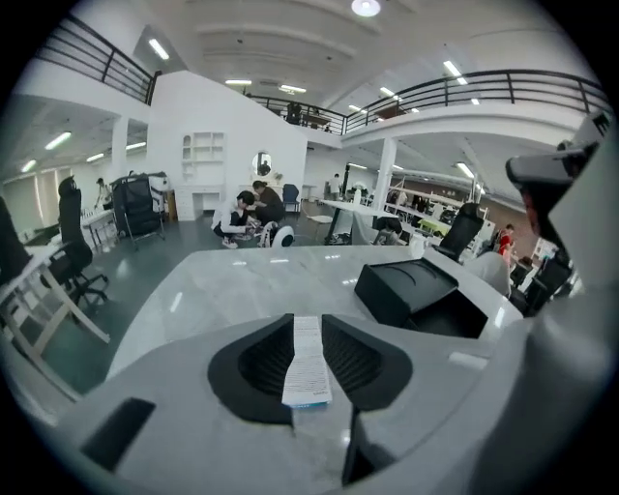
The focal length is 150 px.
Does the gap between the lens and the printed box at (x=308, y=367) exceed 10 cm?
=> yep
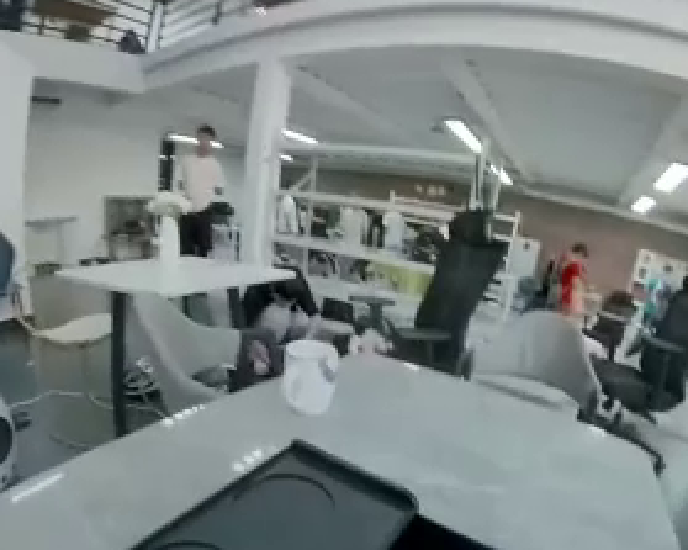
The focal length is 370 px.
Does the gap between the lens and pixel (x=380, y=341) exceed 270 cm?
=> nope
